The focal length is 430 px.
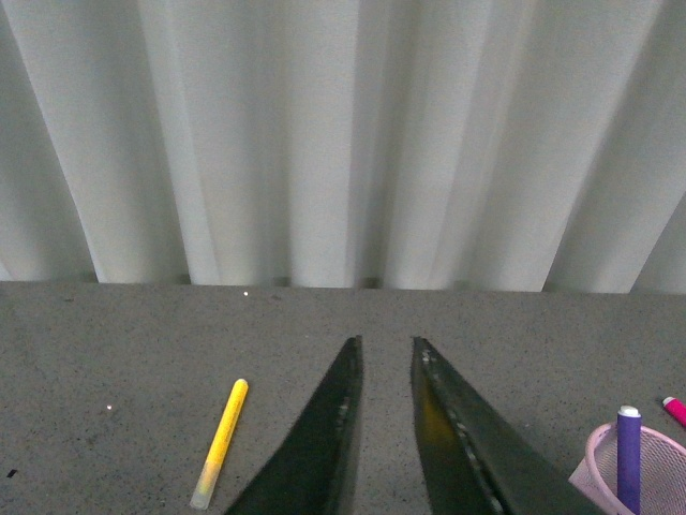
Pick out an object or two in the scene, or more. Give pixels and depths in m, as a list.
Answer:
- cup [666,472]: 0.339 m

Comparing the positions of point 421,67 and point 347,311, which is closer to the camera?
point 421,67

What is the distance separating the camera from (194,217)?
557mm

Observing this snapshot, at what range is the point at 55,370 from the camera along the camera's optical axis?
1.563 ft

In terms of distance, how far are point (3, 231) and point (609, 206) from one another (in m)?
0.825

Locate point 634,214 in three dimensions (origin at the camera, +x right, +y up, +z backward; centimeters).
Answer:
(40.4, 6.9, -58.9)

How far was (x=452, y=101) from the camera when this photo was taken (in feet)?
1.567

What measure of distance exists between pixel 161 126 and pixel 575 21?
0.471 m

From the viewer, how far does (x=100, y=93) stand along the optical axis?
46.8 cm

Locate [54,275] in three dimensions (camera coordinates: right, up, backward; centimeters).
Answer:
(-42.3, -1.6, -62.1)

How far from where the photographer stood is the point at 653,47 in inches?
19.02

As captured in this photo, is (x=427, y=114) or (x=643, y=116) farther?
(x=643, y=116)

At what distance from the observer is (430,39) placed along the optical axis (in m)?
0.454

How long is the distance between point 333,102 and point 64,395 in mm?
428

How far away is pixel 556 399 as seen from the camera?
0.481 m

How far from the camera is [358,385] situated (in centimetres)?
8.1

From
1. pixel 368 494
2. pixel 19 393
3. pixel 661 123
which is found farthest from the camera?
pixel 661 123

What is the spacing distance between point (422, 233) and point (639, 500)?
35.9 centimetres
